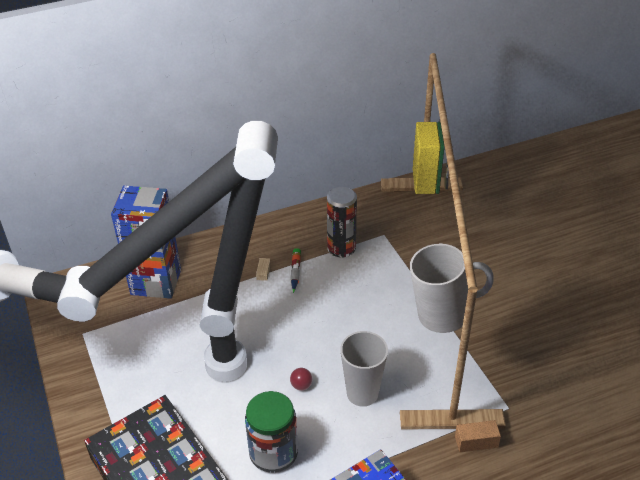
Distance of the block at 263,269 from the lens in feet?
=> Approx. 5.2 feet.
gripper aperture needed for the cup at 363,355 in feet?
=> Approx. 0.2 feet.
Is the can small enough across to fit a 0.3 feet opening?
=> Yes.
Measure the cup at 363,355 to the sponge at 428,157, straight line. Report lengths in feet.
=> Approx. 1.1 feet.
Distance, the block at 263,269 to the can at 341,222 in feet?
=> Approx. 0.5 feet.
